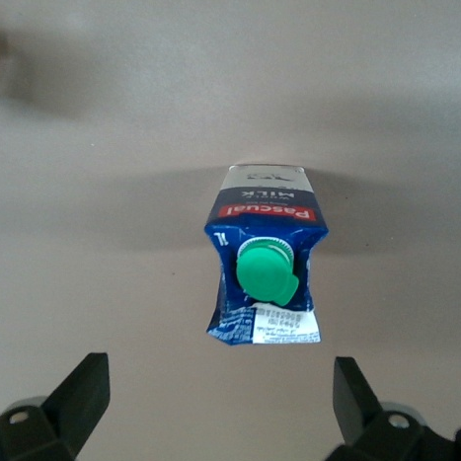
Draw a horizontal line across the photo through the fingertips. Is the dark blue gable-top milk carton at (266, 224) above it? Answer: yes
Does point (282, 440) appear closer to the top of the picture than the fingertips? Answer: no
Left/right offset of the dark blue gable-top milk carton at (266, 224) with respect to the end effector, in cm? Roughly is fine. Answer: right: 2 centimetres
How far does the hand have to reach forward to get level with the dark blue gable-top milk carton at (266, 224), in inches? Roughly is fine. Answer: 2 inches
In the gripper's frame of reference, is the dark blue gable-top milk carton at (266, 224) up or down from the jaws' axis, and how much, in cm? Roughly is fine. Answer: up: 6 centimetres
